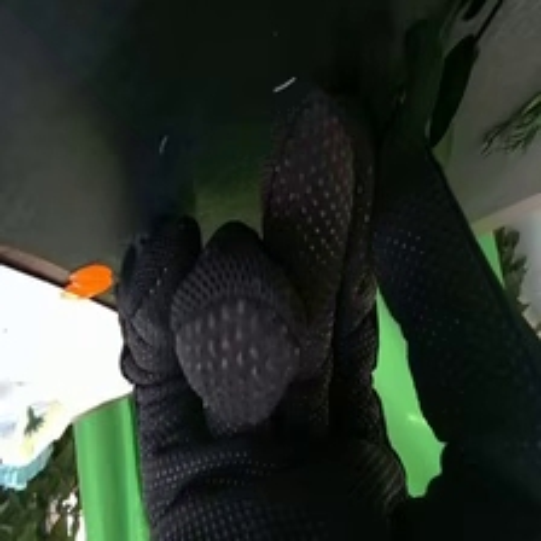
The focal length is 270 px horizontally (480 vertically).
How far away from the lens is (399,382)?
1227 millimetres

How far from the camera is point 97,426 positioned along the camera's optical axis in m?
1.23

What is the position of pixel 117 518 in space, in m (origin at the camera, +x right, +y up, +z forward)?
(-0.695, -0.625, 1.204)

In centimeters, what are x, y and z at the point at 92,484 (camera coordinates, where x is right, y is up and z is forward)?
(-80.2, -53.9, 120.3)

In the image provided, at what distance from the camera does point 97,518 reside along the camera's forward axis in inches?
46.94

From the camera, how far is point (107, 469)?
121.9 centimetres

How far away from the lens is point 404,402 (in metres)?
1.22

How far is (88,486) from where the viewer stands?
3.934 ft

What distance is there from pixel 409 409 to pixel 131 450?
4.155ft

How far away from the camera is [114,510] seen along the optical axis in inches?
47.48

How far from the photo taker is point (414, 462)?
1.20m

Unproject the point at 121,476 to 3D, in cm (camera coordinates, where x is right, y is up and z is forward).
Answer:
(-68.5, -53.1, 122.6)

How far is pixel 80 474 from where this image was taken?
120.0 centimetres
